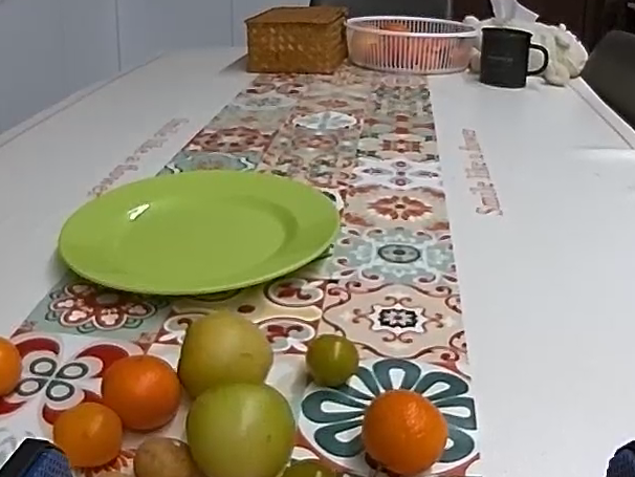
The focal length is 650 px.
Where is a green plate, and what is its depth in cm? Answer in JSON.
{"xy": [204, 232], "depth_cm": 51.6}
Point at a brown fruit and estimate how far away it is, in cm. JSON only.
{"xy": [163, 469], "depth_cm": 26.5}
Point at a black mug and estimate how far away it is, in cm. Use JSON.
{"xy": [507, 47], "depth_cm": 103.0}
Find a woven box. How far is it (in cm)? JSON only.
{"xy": [286, 38], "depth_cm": 108.2}
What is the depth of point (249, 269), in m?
0.451
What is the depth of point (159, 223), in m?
0.527
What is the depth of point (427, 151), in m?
0.723
